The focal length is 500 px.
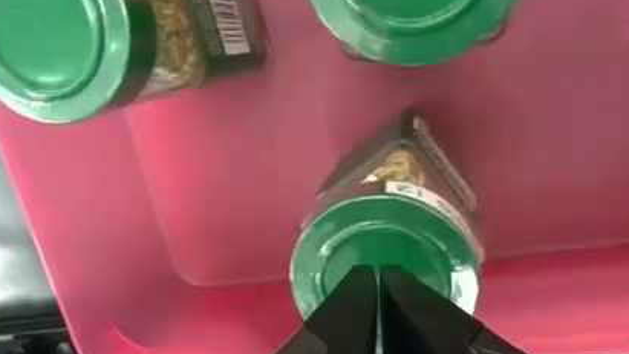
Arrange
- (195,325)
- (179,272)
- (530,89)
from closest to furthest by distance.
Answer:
(530,89)
(195,325)
(179,272)

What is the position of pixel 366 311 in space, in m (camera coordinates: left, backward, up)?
(-0.008, -0.080, -0.022)

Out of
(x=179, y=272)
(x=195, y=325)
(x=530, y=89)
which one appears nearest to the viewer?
(x=530, y=89)

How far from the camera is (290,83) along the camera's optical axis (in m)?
0.22

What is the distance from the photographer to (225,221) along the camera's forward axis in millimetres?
249

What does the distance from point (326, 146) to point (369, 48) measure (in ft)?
0.41

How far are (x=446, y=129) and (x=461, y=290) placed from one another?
0.380 ft

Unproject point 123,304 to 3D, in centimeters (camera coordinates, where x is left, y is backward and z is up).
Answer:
(8.7, -22.5, -5.8)

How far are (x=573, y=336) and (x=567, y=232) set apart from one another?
62 mm

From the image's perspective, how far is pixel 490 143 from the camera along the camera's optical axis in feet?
0.70

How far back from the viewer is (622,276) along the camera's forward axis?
0.20 metres

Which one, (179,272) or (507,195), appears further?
(179,272)

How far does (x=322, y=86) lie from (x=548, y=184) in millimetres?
108

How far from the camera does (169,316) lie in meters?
0.24

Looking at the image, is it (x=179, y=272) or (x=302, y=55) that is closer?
(x=302, y=55)

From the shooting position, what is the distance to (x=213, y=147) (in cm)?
23.9

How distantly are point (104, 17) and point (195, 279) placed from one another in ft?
0.56

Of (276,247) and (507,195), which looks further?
(276,247)

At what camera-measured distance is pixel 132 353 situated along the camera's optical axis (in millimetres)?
213

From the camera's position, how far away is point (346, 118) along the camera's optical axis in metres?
0.22

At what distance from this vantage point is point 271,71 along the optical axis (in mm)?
223

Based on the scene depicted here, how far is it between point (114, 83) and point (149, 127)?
128 millimetres

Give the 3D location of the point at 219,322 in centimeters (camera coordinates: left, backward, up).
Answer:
(4.4, -23.0, -6.8)
